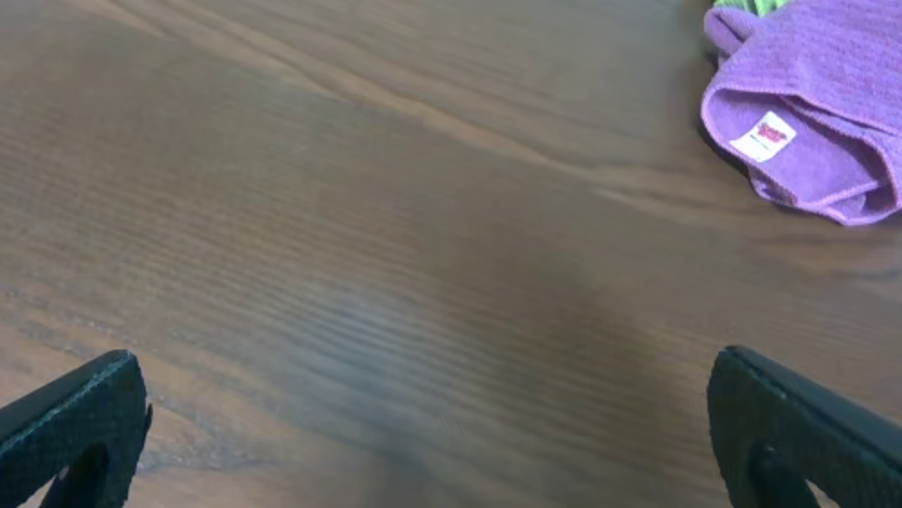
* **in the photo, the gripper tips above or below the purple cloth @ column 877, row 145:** below
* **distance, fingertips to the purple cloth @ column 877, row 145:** 36.4 centimetres
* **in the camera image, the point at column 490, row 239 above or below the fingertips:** above
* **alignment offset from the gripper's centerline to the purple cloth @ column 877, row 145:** right: 26.5 centimetres, down: 4.9 centimetres
